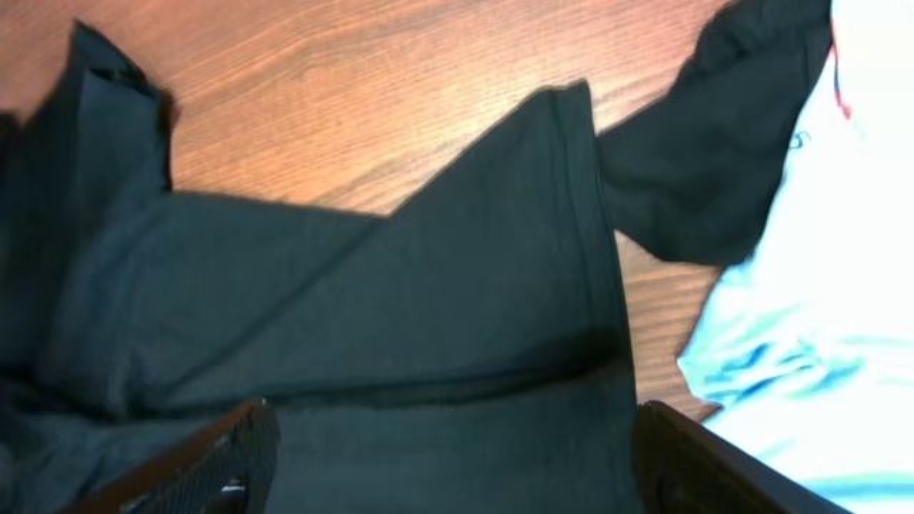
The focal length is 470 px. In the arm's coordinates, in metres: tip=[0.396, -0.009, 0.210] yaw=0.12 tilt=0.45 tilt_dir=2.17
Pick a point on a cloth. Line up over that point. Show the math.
Cloth: at (797, 356)
Where the gripper would land: (525, 297)
Error right in the picture ~ 0.155 m
Error up in the picture ~ -0.026 m
Picture right, in the arm's axes = (cos(yaw), sin(yaw)) = (cos(0.12), sin(0.12)) = (0.993, 0.120)
Picture up, in the arm's axes = (-sin(yaw), cos(yaw)) = (-0.120, 0.993)
Move = error right * picture right + error up * picture up = 0.155 * (0.993, 0.120) + (-0.026) * (-0.120, 0.993) = (0.157, -0.007) m
New position = tip + move = (0.396, -0.009) + (0.157, -0.007) = (0.553, -0.016) m
Distance to move = sqrt(0.157**2 + (-0.007)**2) = 0.157 m
Lined up before moving (within 0.02 m)? 0.157 >= 0.02, so no
